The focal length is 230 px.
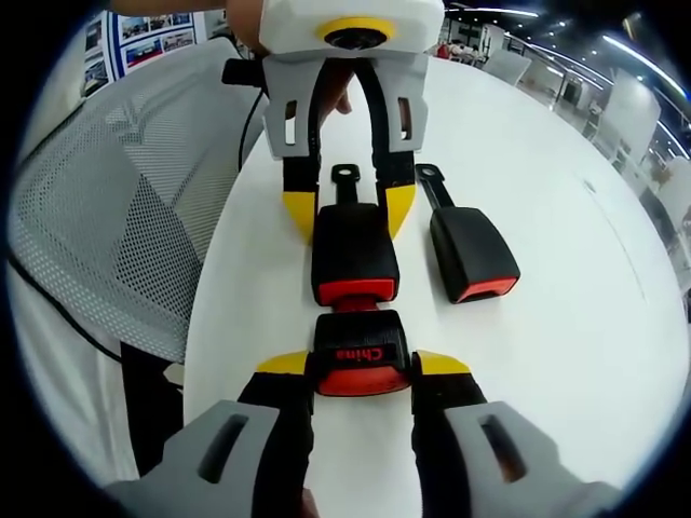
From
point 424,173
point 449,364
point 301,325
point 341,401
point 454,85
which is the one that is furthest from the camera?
point 454,85

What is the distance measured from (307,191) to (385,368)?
10.8 cm

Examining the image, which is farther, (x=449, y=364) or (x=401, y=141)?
(x=401, y=141)

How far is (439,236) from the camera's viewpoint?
153 millimetres

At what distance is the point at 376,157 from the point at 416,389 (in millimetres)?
129

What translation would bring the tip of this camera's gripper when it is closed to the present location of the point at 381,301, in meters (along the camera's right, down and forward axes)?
(0.014, -0.036, 0.012)

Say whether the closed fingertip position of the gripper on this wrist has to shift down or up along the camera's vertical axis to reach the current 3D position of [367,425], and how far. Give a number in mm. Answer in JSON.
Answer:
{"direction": "down", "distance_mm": 31}

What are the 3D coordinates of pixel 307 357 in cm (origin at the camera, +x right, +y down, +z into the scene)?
(-2.1, 4.6, 9.8)

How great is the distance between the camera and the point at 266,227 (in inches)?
7.24

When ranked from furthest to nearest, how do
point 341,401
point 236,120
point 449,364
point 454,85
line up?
point 454,85, point 236,120, point 341,401, point 449,364

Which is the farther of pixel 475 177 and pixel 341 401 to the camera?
pixel 475 177

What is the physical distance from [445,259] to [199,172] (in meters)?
0.263

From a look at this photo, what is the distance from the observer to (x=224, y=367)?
11.8cm

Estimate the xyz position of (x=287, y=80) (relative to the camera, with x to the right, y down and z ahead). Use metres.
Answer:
(-0.033, -0.092, 0.088)

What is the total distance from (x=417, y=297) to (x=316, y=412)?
9.7 cm

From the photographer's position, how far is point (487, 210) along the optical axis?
0.194m

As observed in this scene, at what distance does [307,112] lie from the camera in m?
0.102

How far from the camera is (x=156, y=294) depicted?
12.5cm

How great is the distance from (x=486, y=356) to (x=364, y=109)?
0.385 metres

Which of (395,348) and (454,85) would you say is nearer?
(395,348)

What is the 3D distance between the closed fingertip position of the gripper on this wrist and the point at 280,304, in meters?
0.063

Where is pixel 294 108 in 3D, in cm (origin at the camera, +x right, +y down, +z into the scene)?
(-3.2, -8.3, 10.4)

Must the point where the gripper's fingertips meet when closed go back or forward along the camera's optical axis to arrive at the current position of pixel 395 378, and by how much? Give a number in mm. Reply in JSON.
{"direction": "back", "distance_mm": 26}

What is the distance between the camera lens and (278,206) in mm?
198

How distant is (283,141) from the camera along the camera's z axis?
0.111 metres

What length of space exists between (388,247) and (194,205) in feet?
0.648

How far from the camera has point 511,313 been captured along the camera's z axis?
0.138 metres
